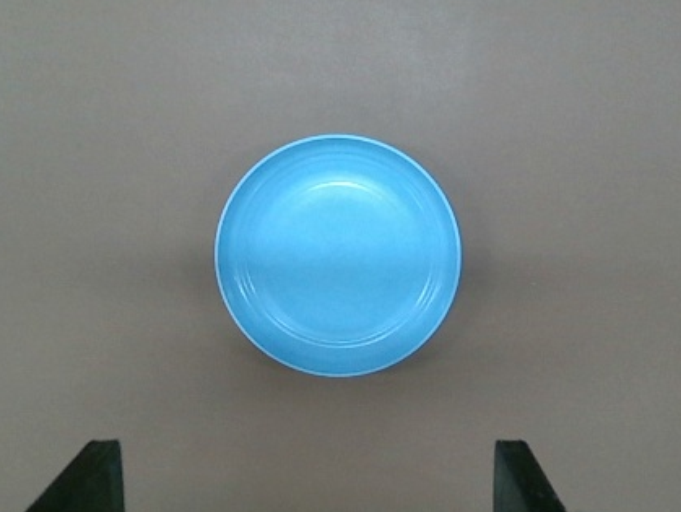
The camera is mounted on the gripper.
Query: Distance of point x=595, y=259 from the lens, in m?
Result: The camera is 0.525m from point x=595, y=259.
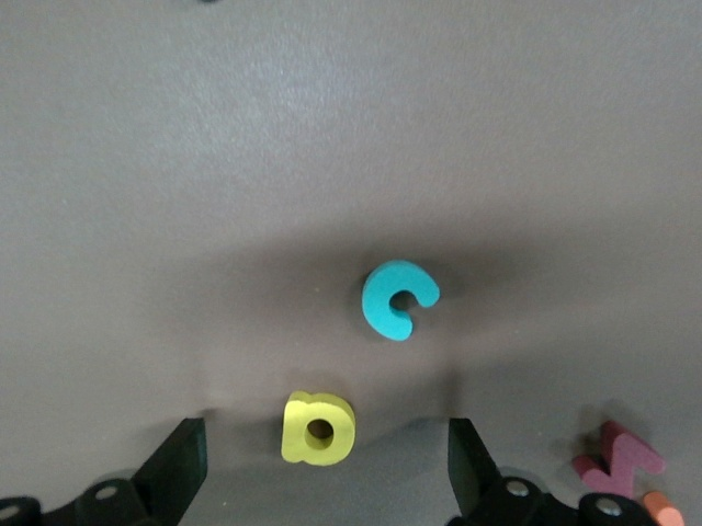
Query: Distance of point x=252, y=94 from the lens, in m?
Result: The camera is 0.132m from point x=252, y=94.
